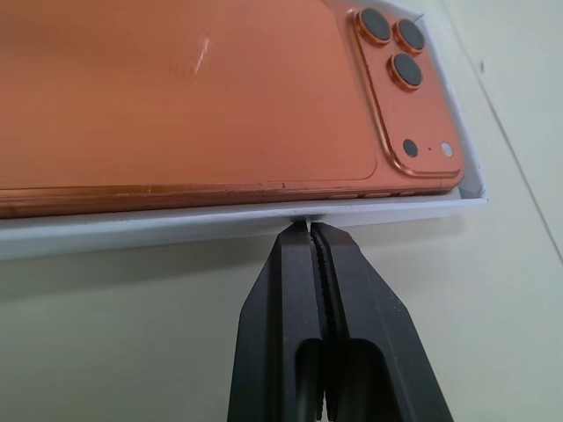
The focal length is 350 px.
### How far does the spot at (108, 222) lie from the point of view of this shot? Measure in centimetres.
Roughly 7.5 centimetres.

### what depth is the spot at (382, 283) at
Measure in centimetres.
Roughly 6.9 centimetres.

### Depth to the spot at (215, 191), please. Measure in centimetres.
Roughly 8.2 centimetres.

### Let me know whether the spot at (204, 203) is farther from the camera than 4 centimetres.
Yes.

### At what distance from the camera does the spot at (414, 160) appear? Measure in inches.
Roughly 4.7 inches.

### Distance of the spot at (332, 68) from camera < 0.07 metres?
No.

